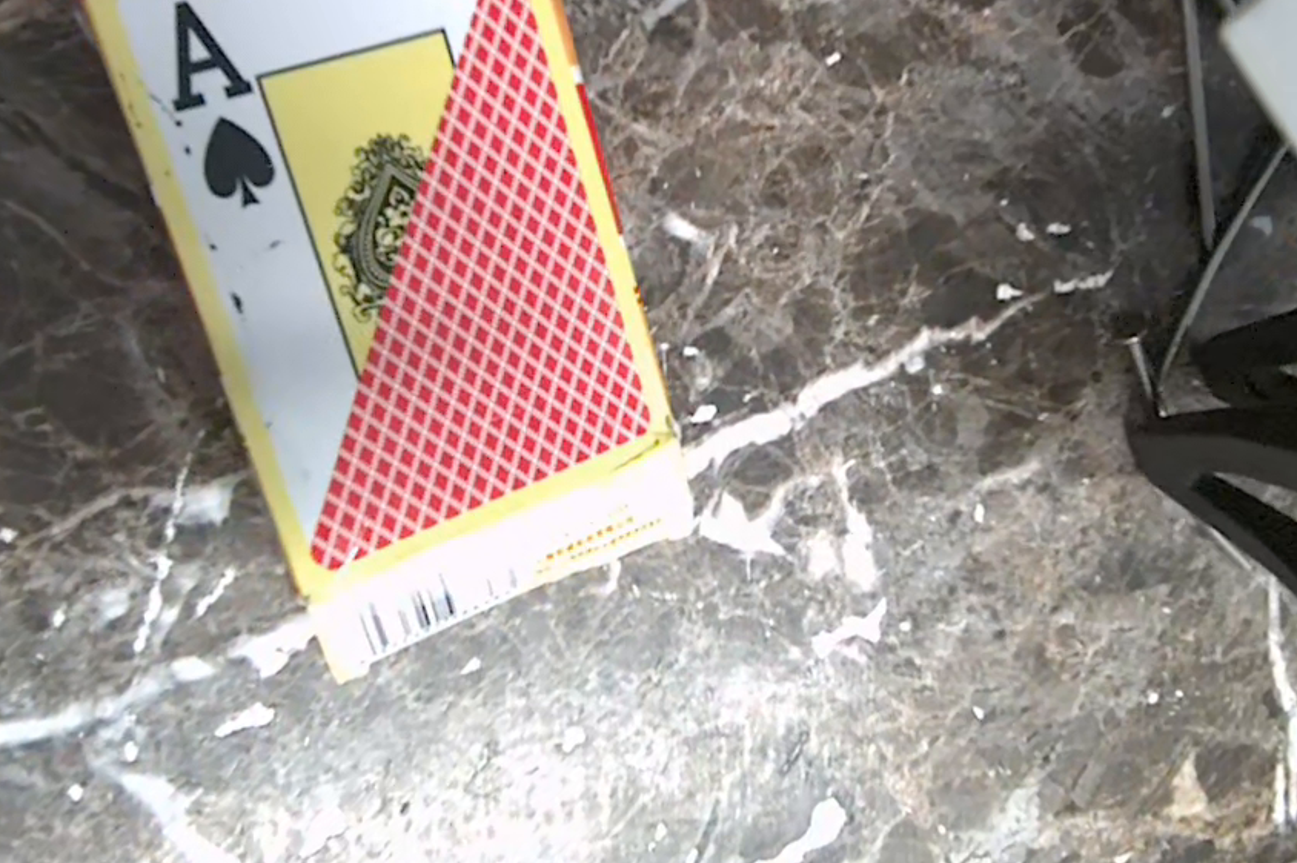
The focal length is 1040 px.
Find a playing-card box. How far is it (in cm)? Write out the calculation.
Position in the image: (332, 45)
Edges: (202, 317), (603, 168)
Apparent size = sqrt((603 - 202)**2 + (317 - 168)**2) = 428 px
Real size ~ 6.4 cm
Distance from the camera = focal length * real size / apparent size = 1040 * 6.4 / 428 = 15.6 cm
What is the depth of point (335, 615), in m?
0.157
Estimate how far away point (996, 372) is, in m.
0.227
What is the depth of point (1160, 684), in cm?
25.1
